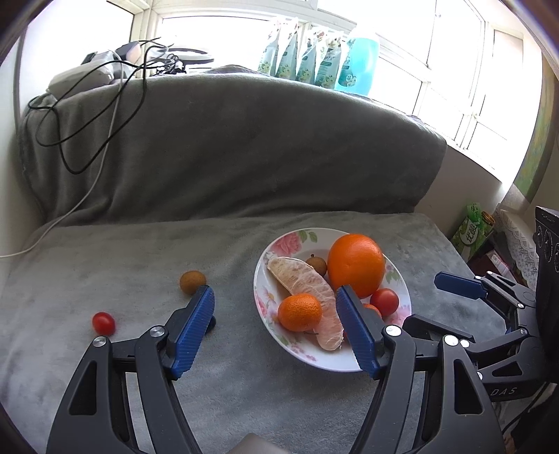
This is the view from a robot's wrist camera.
Q: I want to know how far the cherry tomato at pixel (103, 323) is from the loose longan at pixel (192, 282). Use a full sentence.
A: The distance from the cherry tomato at pixel (103, 323) to the loose longan at pixel (192, 282) is 0.106 m.
Q: need distance the brown longan at pixel (316, 264) to the floral plate at pixel (268, 301)
Use a full sentence.
A: The distance separating the brown longan at pixel (316, 264) and the floral plate at pixel (268, 301) is roughly 0.070 m.
Q: how about the peeled pomelo segment at pixel (307, 283), is it farther than 0.52 m from the camera
A: no
Q: how far apart the spot at pixel (387, 92) and the spot at pixel (455, 209)
Use a full sentence.
A: A string stretched from the spot at pixel (387, 92) to the spot at pixel (455, 209) would measure 0.899 m.
Q: Depth-wise, the loose longan at pixel (192, 282) or the brown longan at pixel (316, 264): which comes first? Use a full sentence.
A: Weighing the loose longan at pixel (192, 282) against the brown longan at pixel (316, 264) for camera distance, the nearer is the loose longan.
Q: Tell me which of the spot at pixel (194, 297) and the cherry tomato at pixel (103, 323) sits nearer to the lens. Use a full sentence.
A: Out of the spot at pixel (194, 297) and the cherry tomato at pixel (103, 323), closest to the camera is the spot at pixel (194, 297).
